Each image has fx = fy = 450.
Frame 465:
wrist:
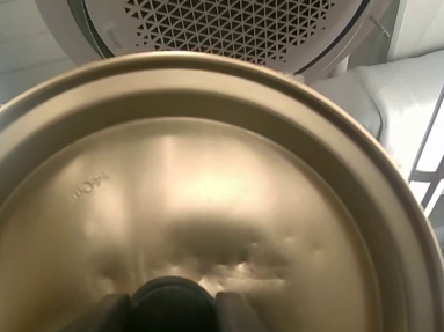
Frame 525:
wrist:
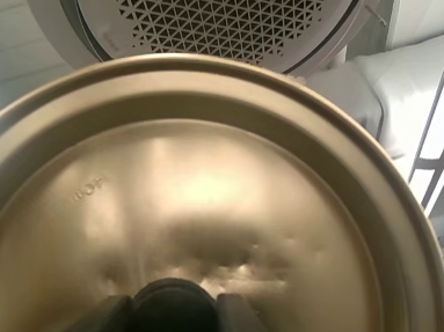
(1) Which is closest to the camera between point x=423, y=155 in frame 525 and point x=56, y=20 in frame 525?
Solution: Point x=56, y=20 in frame 525.
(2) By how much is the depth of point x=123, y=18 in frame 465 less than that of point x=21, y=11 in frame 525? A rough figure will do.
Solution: 0.7 metres.
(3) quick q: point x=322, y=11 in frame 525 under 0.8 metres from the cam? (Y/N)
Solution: N.
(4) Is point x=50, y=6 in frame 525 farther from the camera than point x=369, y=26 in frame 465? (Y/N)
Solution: N.
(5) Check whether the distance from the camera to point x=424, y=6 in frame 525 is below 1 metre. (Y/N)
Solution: N.
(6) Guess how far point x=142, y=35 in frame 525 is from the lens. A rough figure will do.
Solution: 1.0 metres.
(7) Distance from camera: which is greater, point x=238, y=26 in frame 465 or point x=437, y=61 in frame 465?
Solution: Point x=437, y=61 in frame 465.
